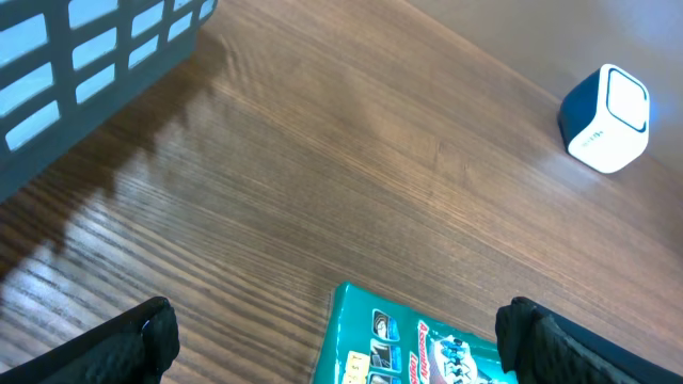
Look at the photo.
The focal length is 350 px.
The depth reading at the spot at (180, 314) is 17.9 centimetres.
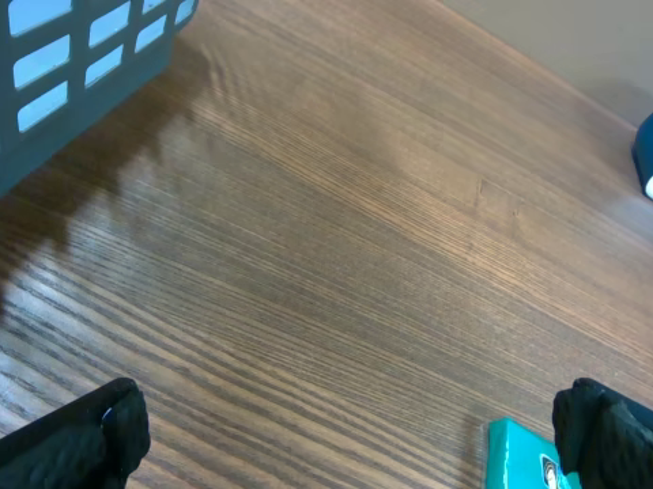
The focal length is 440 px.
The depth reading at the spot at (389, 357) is 23.3 centimetres.
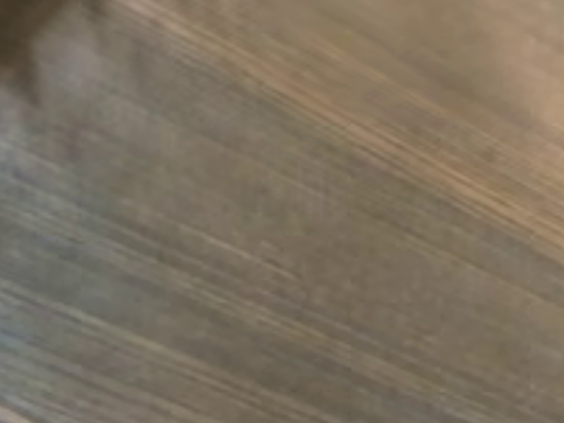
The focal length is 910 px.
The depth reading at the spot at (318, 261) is 25.3 centimetres.
